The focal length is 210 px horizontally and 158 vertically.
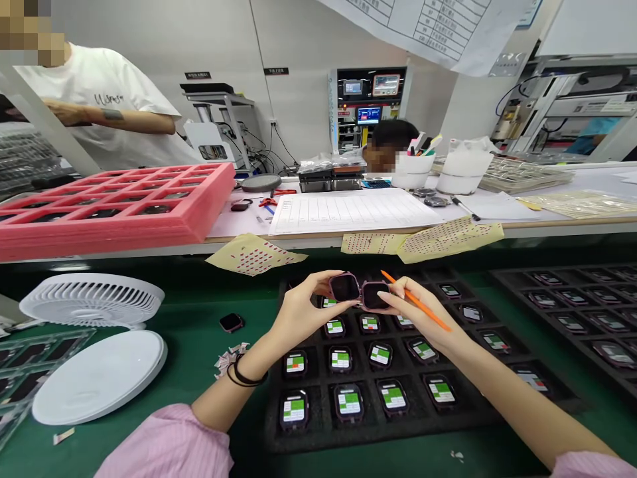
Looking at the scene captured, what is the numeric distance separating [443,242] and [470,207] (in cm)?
11.3

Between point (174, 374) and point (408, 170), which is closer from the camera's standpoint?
point (174, 374)

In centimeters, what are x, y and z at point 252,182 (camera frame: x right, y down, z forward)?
(-18.4, -20.9, 60.0)

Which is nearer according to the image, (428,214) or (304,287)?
(304,287)

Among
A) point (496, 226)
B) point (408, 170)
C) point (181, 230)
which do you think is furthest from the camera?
point (408, 170)

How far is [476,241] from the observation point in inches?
15.25

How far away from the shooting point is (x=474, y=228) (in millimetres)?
364

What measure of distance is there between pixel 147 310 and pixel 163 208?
0.810 ft

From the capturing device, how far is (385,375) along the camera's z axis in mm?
319

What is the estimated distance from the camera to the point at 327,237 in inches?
14.51

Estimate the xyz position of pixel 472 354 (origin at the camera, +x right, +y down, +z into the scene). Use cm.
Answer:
(16.7, 16.6, 22.1)

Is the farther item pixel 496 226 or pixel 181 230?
pixel 496 226

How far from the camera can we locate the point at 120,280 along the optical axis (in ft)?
1.143

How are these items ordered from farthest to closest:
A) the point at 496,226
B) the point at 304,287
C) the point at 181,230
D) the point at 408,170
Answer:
the point at 408,170 → the point at 496,226 → the point at 181,230 → the point at 304,287

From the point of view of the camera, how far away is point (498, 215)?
14.92 inches

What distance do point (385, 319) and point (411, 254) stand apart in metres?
0.178

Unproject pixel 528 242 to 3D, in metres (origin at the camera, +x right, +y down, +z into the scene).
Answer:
(1.272, 0.031, 1.234)

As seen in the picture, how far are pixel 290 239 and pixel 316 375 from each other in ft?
0.945

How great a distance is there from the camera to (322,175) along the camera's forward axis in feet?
1.730

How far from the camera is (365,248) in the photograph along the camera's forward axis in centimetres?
39.4

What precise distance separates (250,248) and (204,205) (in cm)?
12.3

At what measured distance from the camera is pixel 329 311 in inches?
10.48

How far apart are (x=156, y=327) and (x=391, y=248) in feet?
1.730
